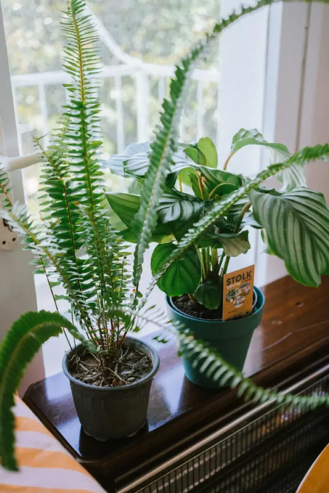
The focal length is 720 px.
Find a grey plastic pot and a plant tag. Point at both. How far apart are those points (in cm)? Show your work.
Grey plastic pot: at (112, 401), depth ≈ 108.9 cm
Plant tag: at (238, 292), depth ≈ 119.7 cm
Gap across the image ≈ 25.5 cm
Depth gap = 119.7 - 108.9 = 10.8 cm
Distance = √(gap across the image² + depth gap²) = √(25.5² + 10.8²) = 27.7 cm
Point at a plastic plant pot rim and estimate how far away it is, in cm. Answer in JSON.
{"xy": [213, 321], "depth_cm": 118.2}
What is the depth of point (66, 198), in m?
1.028
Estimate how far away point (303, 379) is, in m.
1.388
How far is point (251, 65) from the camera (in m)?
1.546
